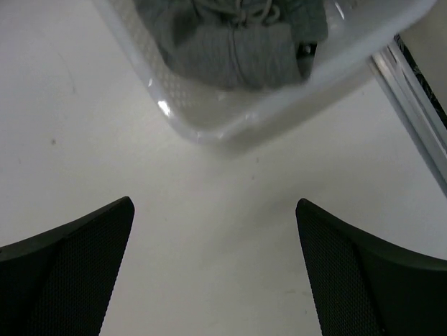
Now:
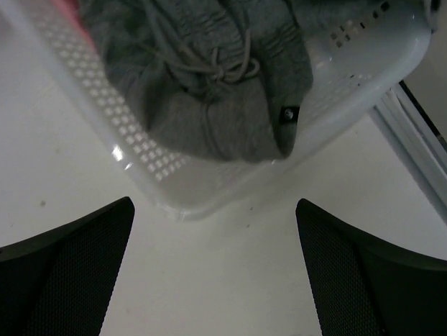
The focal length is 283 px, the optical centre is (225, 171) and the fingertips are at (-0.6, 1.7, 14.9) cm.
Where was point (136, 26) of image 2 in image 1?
out of view
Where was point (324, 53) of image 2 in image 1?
[338, 13]
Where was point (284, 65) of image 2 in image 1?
[302, 19]
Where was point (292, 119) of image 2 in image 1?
[310, 53]
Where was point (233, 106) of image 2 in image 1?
[259, 30]
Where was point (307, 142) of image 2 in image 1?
[322, 75]
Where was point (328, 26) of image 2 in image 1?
out of view
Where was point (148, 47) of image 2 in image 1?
out of view
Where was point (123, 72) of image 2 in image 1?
[152, 3]
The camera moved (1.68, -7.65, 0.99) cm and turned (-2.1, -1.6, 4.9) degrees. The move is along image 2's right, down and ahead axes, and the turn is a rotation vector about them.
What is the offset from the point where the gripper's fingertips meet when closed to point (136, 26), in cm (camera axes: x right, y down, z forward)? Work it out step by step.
Same point in image 1: out of view, so can't triangulate
Estimated depth ~ 26.5 cm
Right of the camera ~ -8.5 cm
Down from the camera ~ -13.8 cm
Offset = (right, down, depth) - fingertips = (-8.5, -13.8, 26.5) - (-0.6, 1.7, 14.9) = (-7.9, -15.5, 11.6) cm
Would the fingertips close on that exact spot? no
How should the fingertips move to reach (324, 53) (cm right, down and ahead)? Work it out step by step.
Same point in image 1: (338, 13)
Lens distortion: small
Without the rotation = (338, 13) rotated by (2.1, 1.6, -4.9) degrees = (335, -13)
Disparity in y = -13 - 53 = -66 px
Pixels from centre = -13 - 171 = -184 px
Depth = (focal length * move down - pixels from centre * move ahead) / disparity = (283 * (-7.65) - (-184) * 0.99) / (-66) = (-2164.95 - (-182.16)) / (-66) = -1982.79 / (-66) = 30.0 cm
Right of the camera = (x - centre x) * depth / focal length = (324 - 225) * 30.0 / 283 = 10.5 cm
Down from the camera = (y - centre y) * depth / focal length = (53 - 171) * 30.0 / 283 = -12.5 cm
Offset = (right, down, depth) - fingertips = (10.5, -12.5, 30.0) - (-0.6, 1.7, 14.9) = (11.1, -14.2, 15.1) cm
Would the fingertips close on that exact spot? no
